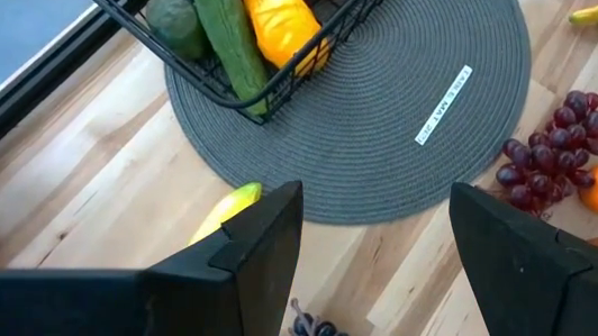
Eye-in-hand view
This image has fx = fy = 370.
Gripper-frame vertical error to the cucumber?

up by 0.048 m

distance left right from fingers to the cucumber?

left by 0.123 m

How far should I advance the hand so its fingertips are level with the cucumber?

0.241 m

